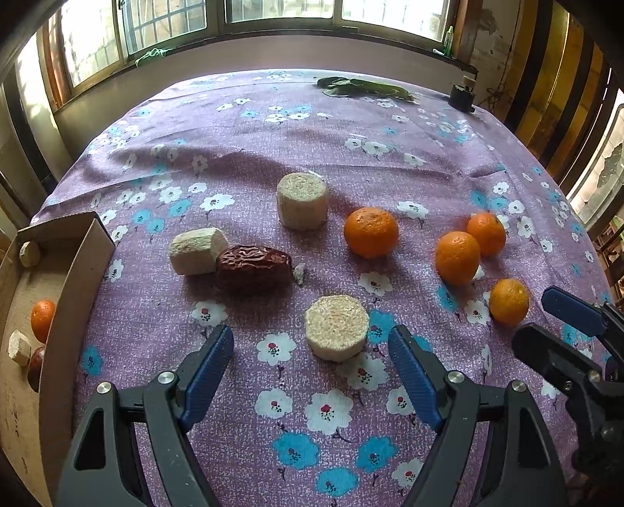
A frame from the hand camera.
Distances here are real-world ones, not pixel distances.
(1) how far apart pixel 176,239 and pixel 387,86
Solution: 44.8cm
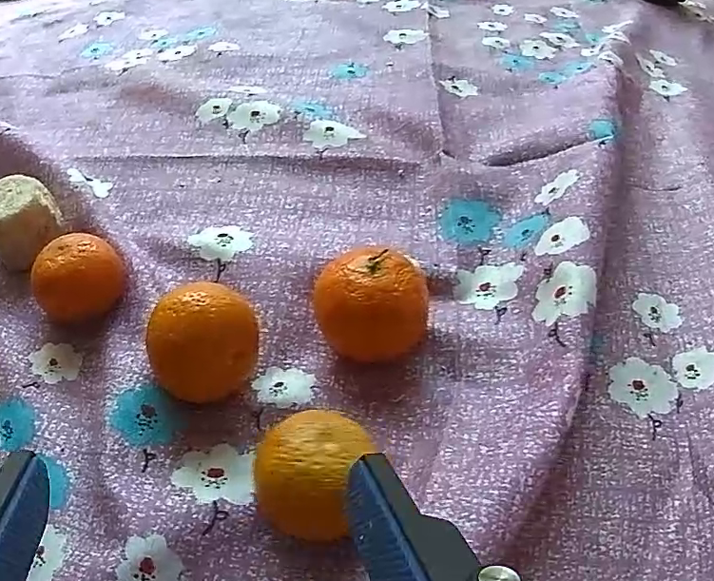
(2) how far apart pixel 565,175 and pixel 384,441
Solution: 12.9cm
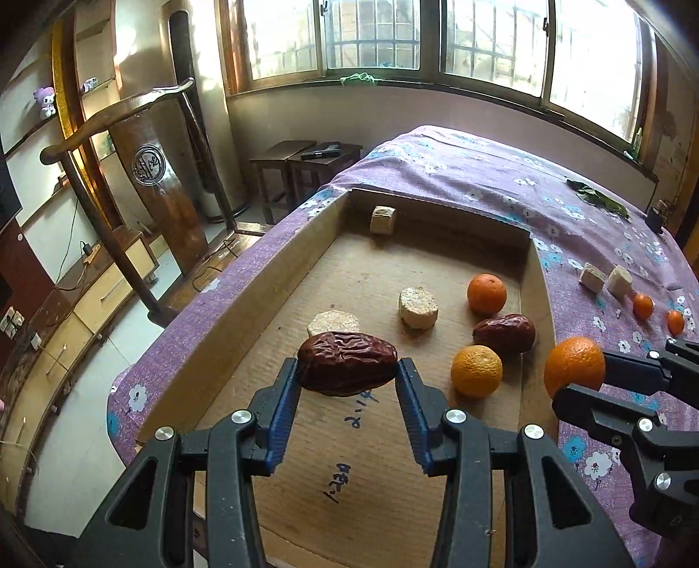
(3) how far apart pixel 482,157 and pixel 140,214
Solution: 198.0cm
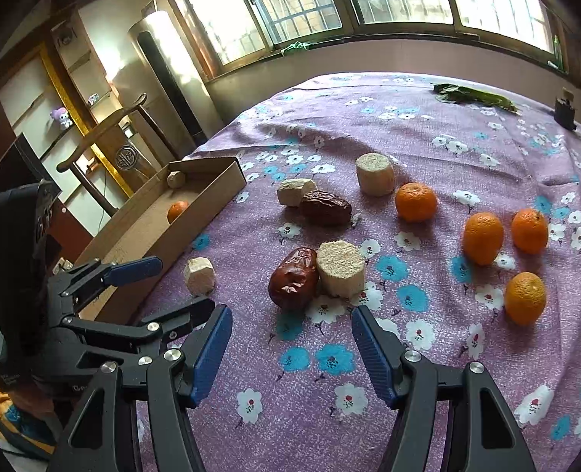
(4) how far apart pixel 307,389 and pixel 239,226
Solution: 17.0cm
